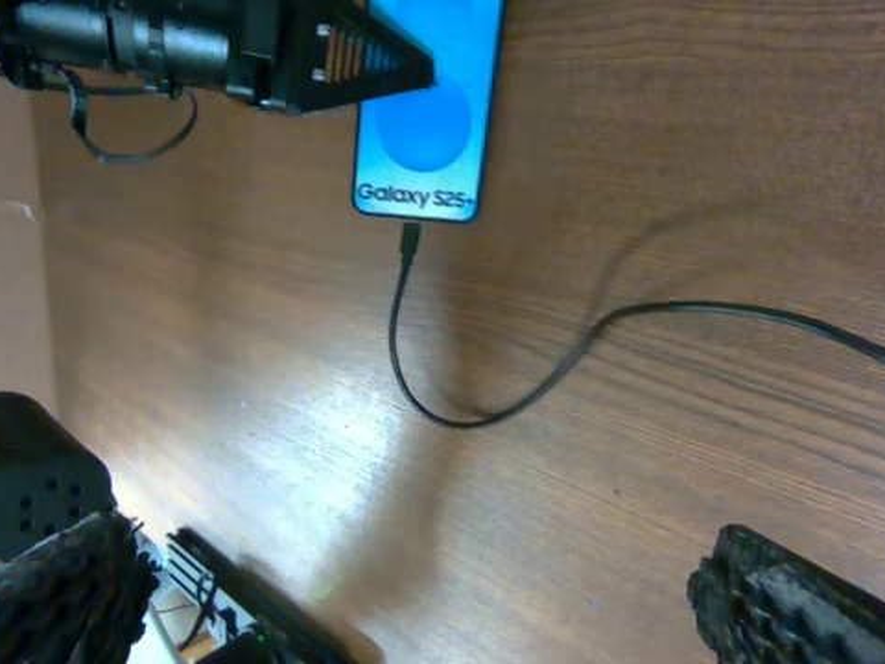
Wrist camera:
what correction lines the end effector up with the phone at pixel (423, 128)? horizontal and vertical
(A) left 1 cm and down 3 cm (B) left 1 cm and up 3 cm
B
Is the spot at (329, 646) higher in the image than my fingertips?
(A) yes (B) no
B
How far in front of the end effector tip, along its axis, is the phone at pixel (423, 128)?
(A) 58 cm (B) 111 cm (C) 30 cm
C
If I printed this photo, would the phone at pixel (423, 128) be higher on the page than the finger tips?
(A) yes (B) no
A
